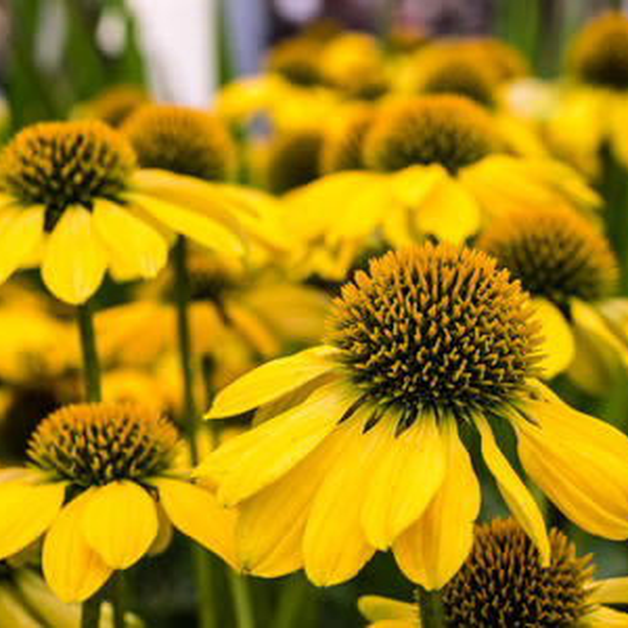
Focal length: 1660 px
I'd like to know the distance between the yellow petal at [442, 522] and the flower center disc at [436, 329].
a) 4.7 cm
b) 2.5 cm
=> a) 4.7 cm
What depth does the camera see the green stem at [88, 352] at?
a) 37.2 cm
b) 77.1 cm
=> a) 37.2 cm
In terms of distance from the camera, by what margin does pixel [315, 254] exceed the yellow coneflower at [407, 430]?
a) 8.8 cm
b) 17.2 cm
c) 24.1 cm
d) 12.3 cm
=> b) 17.2 cm
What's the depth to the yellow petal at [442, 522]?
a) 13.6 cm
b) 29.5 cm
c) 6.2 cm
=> b) 29.5 cm
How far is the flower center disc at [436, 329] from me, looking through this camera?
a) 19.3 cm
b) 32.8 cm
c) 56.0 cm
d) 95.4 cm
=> b) 32.8 cm
